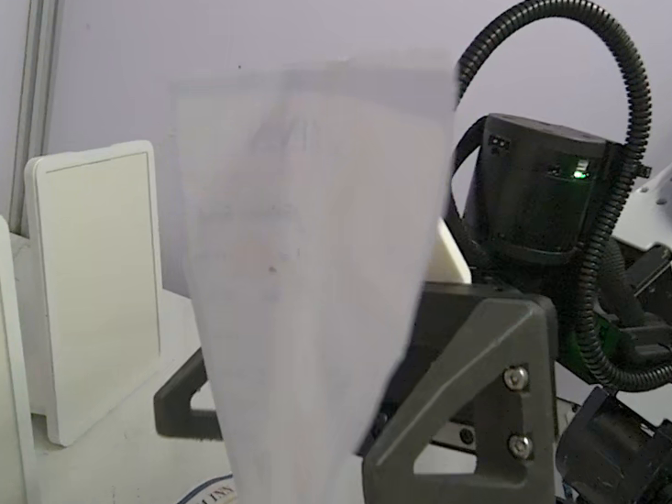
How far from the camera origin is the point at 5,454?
358mm

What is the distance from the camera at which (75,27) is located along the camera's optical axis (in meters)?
0.827

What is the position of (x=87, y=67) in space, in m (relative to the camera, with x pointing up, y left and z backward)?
(0.245, 0.351, -0.837)

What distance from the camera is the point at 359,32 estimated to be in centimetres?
74.0

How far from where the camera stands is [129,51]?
817 mm

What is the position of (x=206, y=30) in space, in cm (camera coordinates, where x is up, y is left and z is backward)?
(27.4, 17.1, -78.4)

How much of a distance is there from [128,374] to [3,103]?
1.479 feet

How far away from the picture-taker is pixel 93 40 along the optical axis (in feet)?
2.709

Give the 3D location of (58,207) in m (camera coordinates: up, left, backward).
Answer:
(0.034, 0.218, -0.473)

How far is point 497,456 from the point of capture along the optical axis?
209 millimetres

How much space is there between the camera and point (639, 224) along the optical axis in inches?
14.91

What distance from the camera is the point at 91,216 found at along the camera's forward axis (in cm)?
51.4

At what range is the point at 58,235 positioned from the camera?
476 mm
